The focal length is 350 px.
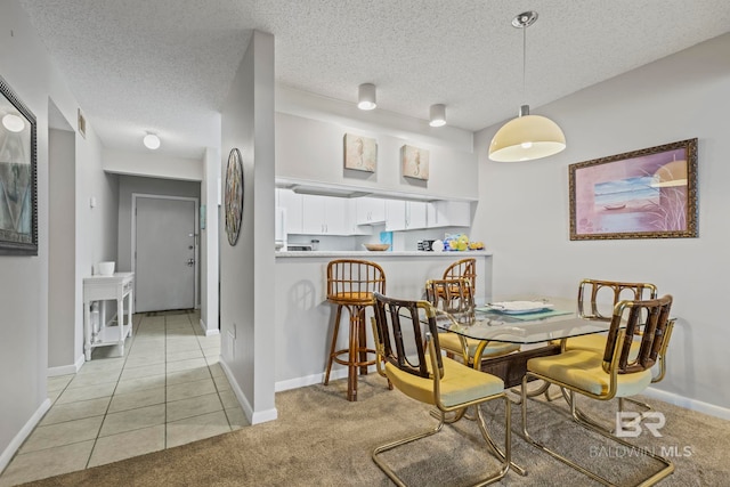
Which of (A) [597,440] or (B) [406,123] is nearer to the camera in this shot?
(A) [597,440]

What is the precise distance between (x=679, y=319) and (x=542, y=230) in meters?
1.23

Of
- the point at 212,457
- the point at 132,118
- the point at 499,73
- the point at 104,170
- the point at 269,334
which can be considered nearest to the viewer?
the point at 212,457

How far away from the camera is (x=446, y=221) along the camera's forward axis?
13.7ft

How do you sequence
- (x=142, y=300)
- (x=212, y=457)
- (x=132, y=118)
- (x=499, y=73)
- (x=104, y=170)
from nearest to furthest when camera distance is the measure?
(x=212, y=457) → (x=499, y=73) → (x=132, y=118) → (x=104, y=170) → (x=142, y=300)

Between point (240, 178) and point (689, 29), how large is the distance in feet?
10.2

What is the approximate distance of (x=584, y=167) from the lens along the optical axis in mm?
3037

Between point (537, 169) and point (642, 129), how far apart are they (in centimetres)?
88

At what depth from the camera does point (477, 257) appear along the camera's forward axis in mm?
3842

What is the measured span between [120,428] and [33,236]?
1.25 metres

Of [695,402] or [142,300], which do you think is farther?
[142,300]

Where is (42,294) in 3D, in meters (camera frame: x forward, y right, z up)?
(2.26, -2.05, -0.33)

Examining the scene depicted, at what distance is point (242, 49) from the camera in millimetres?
2438

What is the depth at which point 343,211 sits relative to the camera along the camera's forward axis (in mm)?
5539

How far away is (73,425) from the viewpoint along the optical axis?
86.4 inches

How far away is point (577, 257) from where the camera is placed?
309 centimetres

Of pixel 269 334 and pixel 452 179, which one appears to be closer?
pixel 269 334

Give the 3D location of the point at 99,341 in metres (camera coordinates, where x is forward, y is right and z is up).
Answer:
(3.58, -2.67, -0.99)

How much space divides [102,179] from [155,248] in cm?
168

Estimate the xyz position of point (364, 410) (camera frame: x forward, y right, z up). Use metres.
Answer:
(2.36, 0.00, -1.11)

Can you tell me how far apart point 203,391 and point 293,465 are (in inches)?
51.7

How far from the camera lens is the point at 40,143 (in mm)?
2178

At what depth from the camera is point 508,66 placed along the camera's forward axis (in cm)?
270
